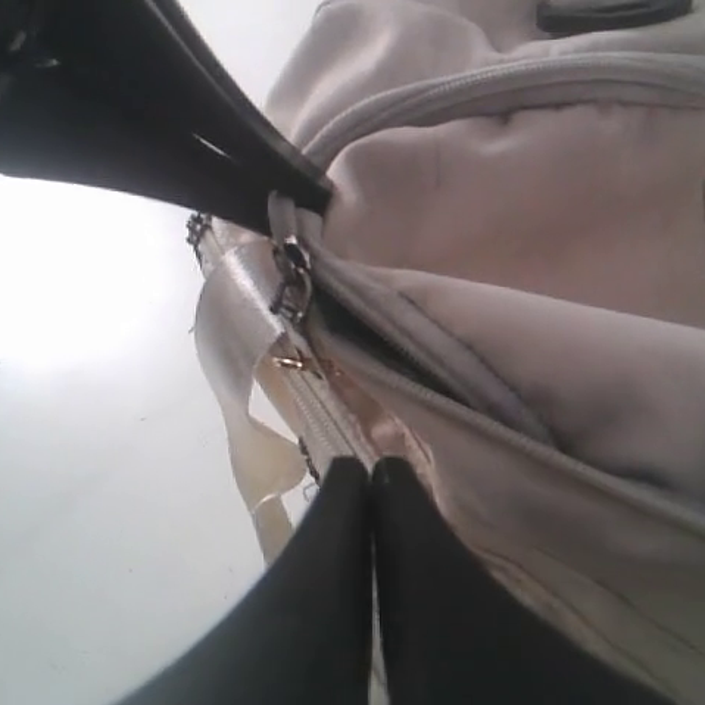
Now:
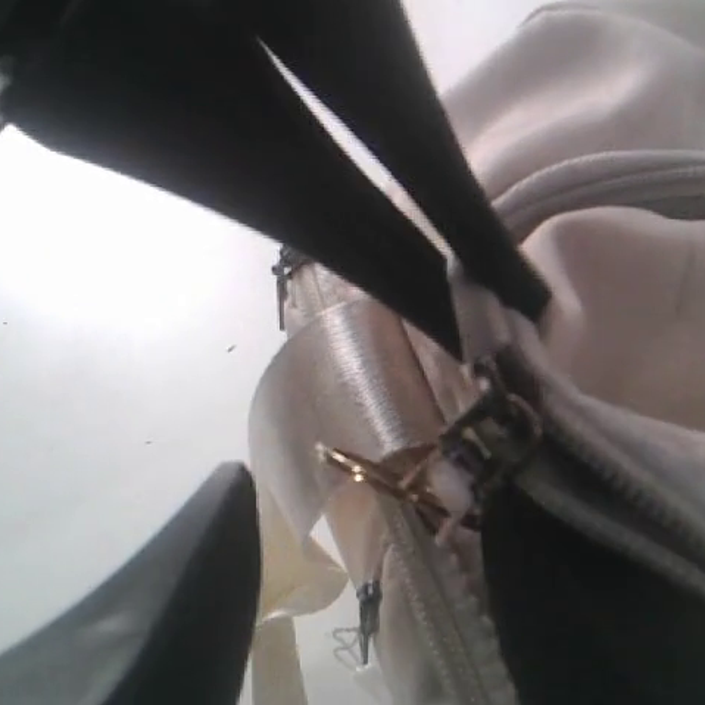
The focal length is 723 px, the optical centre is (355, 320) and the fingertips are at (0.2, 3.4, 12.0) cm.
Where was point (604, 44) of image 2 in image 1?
[364, 20]
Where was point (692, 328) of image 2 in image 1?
[448, 196]
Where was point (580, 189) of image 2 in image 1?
[361, 124]
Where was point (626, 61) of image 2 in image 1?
[380, 27]
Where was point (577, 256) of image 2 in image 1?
[364, 168]
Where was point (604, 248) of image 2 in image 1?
[381, 158]
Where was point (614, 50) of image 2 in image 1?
[371, 22]
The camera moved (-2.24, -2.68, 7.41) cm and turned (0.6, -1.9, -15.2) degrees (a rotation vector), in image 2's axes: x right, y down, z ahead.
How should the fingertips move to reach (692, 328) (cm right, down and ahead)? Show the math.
In image 1: (448, 196)
Lens distortion: small
With the camera's turn undone = (448, 196) rotated by (-0.6, 1.9, 15.2) degrees = (500, 235)
Shift in x = 500 - 692 = -192 px
Pixels from centre = 500 - 355 = 145 px
Depth = (focal length * move right - pixels from centre * move ahead) / shift = (723 * (-2.24) - 145 * 7.41) / (-192) = (-1619.52 - 1074.45) / (-192) = -2693.97 / (-192) = 14.0 cm
Right of the camera = (x - centre x) * depth / focal length = (692 - 355) * 14.0 / 723 = 6.5 cm
Down from the camera = (y - centre y) * depth / focal length = (328 - 320) * 14.0 / 723 = 0.2 cm
Offset = (right, down, depth) - fingertips = (6.5, 0.2, 14.0) - (0.2, 3.4, 12.0) = (6.3, -3.2, 2.0) cm
Is that point where the fingertips would close? no
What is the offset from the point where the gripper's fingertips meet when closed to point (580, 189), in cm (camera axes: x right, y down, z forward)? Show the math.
In image 1: (361, 124)
Lens distortion: small
With the camera's turn undone = (361, 124) rotated by (-0.6, 1.9, 15.2) degrees = (435, 143)
Shift in x = 435 - 580 = -145 px
Pixels from centre = 435 - 355 = 80 px
Depth = (focal length * move right - pixels from centre * move ahead) / shift = (723 * (-2.24) - 80 * 7.41) / (-145) = (-1619.52 - 592.8) / (-145) = -2212.32 / (-145) = 15.3 cm
Right of the camera = (x - centre x) * depth / focal length = (580 - 355) * 15.3 / 723 = 4.8 cm
Down from the camera = (y - centre y) * depth / focal length = (189 - 320) * 15.3 / 723 = -2.8 cm
Offset = (right, down, depth) - fingertips = (4.8, -2.8, 15.3) - (0.2, 3.4, 12.0) = (4.6, -6.2, 3.3) cm
Is that point where the fingertips would close? no
